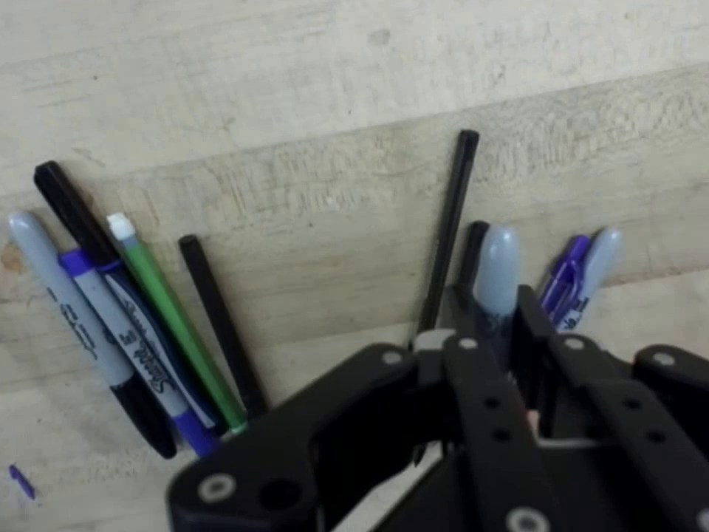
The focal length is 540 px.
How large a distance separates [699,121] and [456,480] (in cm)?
19.7

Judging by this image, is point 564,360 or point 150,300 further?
point 150,300

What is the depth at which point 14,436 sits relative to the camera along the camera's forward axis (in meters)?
0.285

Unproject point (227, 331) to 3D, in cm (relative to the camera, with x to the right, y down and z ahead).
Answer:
(-5.7, 3.0, 24.9)

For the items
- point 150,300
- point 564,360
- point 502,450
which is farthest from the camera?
point 150,300

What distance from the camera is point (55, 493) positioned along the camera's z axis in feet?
0.994

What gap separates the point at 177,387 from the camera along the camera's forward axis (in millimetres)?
260

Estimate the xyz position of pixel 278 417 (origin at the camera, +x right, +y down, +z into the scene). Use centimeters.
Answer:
(-1.4, 2.8, 10.0)

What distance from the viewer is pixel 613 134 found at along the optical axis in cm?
21.3

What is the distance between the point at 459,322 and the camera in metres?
0.143

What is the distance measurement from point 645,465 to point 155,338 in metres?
0.215

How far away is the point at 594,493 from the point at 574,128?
166mm

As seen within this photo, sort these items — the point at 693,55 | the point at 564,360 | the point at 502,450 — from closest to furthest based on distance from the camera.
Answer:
1. the point at 502,450
2. the point at 564,360
3. the point at 693,55

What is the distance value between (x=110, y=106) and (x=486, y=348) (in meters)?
0.171

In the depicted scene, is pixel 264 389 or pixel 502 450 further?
pixel 264 389

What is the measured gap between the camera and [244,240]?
236 millimetres

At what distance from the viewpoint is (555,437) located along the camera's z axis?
0.124 metres

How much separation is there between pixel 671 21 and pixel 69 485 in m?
0.356

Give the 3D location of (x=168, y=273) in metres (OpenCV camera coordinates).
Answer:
(-0.081, 0.003, 0.243)

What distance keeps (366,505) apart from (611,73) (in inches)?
9.88

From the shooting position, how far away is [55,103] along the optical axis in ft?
0.697

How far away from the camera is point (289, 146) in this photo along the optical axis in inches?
8.57
